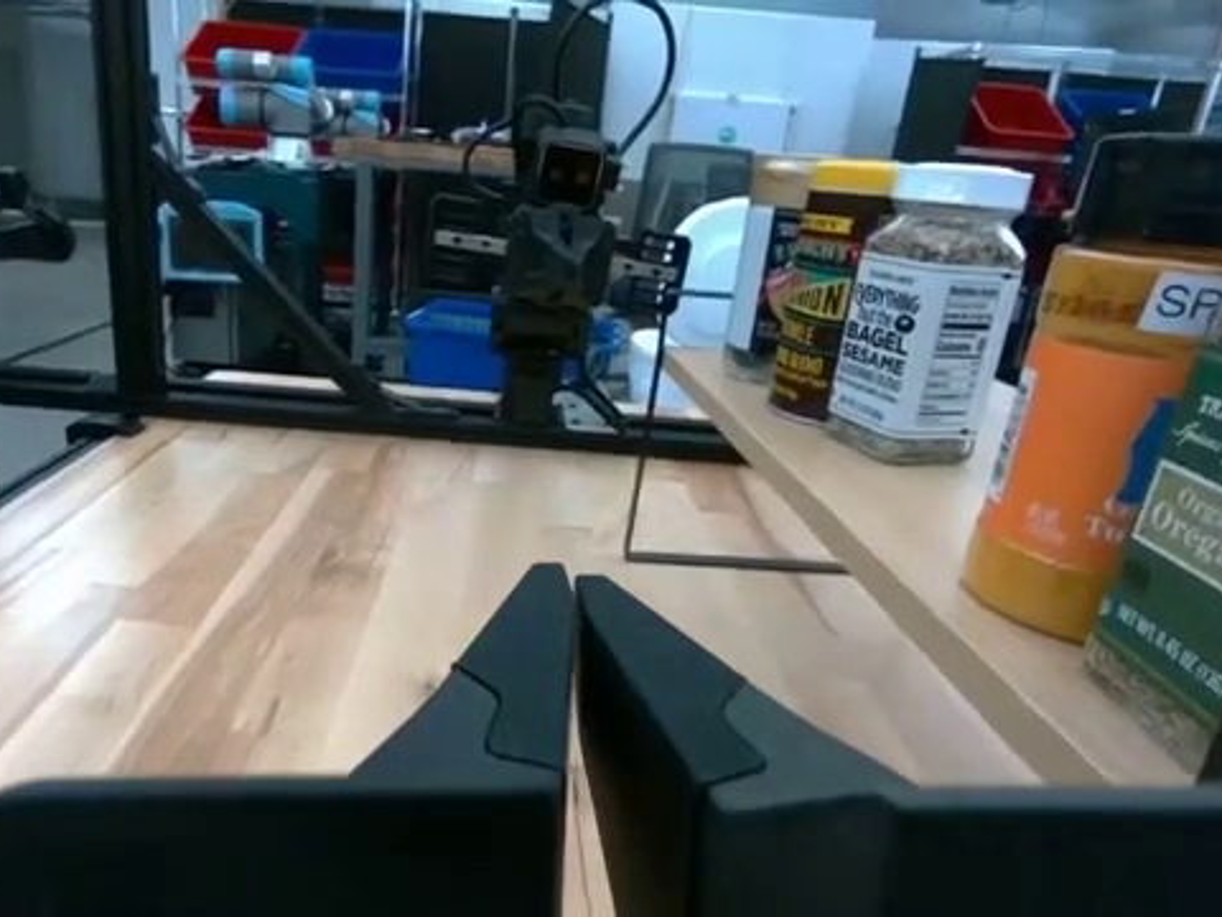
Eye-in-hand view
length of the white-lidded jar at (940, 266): 11 cm.
